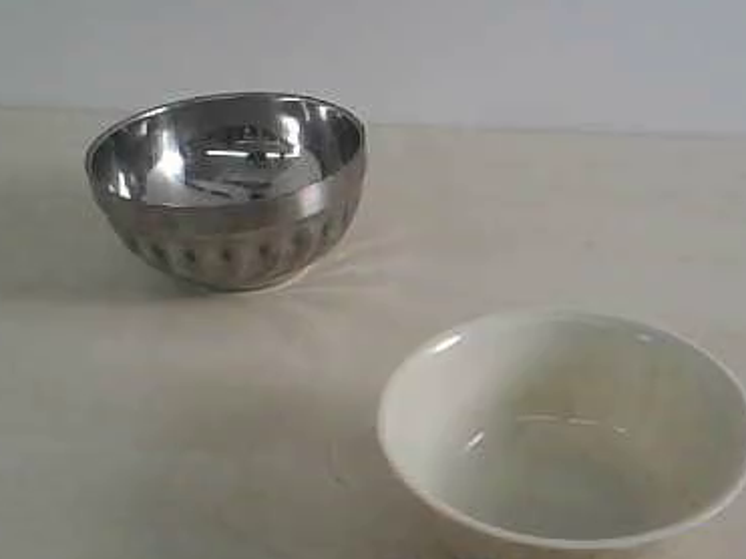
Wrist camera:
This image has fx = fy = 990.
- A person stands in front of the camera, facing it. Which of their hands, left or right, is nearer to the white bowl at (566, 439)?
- Left
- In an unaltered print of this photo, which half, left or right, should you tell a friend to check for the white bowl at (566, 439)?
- Right
